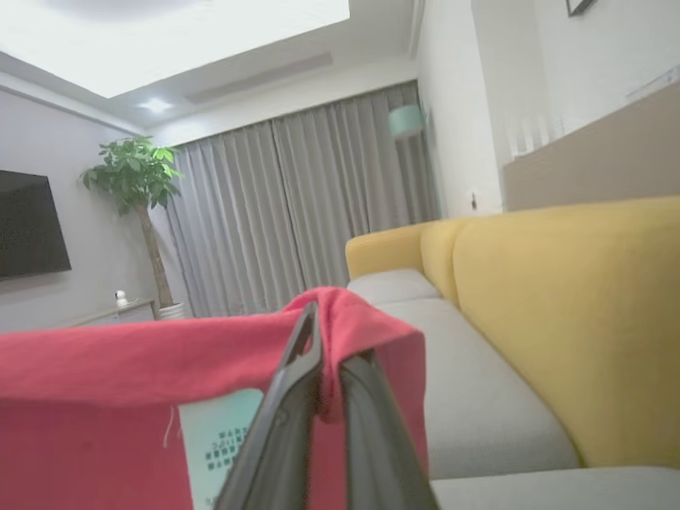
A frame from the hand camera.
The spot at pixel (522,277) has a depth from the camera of 770 mm.
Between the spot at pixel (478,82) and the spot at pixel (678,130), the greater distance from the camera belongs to the spot at pixel (478,82).
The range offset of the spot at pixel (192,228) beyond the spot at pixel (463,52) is 2094 mm.
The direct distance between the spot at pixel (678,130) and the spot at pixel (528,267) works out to 386 mm.
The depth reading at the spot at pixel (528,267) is 736 mm.
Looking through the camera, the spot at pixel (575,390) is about 581 mm away.
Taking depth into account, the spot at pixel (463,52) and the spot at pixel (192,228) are 3312 mm apart.
